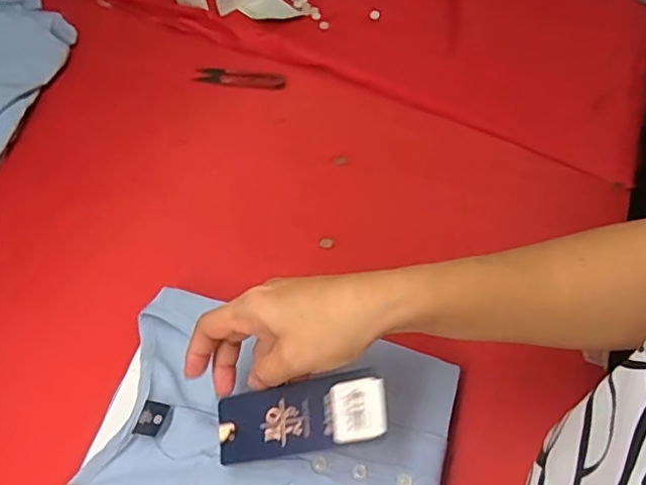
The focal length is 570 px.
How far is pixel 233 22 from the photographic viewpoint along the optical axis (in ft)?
2.294

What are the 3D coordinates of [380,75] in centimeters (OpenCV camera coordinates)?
(6.4, -18.0, 63.6)

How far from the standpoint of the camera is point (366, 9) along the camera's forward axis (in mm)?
714

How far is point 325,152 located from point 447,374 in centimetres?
26.6

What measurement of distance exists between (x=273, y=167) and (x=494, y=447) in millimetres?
334

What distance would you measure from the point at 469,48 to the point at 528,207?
0.213 metres

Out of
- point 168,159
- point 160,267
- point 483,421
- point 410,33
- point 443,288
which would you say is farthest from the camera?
point 410,33

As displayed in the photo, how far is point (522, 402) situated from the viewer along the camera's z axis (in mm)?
425

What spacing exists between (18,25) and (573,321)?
0.639 meters

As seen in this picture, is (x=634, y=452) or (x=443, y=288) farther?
(x=443, y=288)

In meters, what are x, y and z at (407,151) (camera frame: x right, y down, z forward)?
(0.086, -0.090, 0.579)

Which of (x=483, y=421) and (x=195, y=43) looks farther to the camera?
(x=195, y=43)

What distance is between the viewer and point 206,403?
1.346ft

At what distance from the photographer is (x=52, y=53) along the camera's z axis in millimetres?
660

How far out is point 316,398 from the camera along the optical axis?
35.5cm

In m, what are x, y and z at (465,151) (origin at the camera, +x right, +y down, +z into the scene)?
(0.145, -0.091, 0.581)

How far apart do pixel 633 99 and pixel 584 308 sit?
1.204ft

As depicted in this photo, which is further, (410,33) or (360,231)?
(410,33)

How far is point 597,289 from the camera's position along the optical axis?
1.097ft

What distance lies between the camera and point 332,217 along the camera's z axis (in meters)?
0.538

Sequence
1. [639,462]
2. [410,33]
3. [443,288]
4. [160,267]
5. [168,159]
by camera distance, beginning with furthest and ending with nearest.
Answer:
1. [410,33]
2. [168,159]
3. [160,267]
4. [443,288]
5. [639,462]

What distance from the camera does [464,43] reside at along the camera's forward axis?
65.3 cm

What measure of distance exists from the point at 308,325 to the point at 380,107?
1.184 feet
